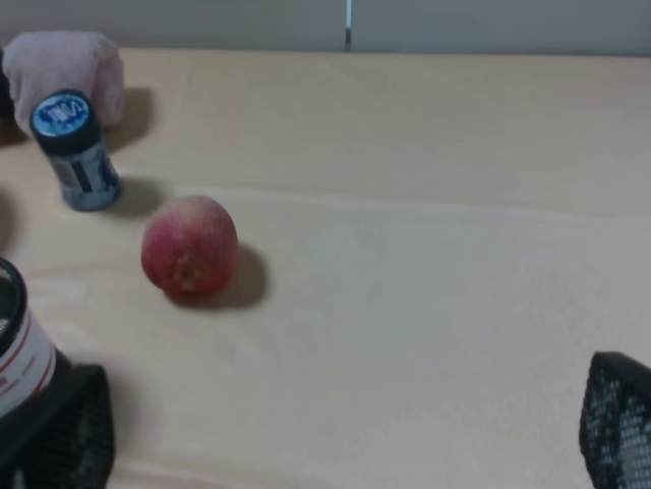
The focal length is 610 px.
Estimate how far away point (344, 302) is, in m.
0.45
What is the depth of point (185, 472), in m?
0.37
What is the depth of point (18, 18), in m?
0.69
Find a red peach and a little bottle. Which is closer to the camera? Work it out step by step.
Red peach: pixel (190, 246), depth ≈ 41.4 cm
Little bottle: pixel (74, 152), depth ≈ 46.5 cm
Comparison: 41.4 < 46.5
Closer: red peach
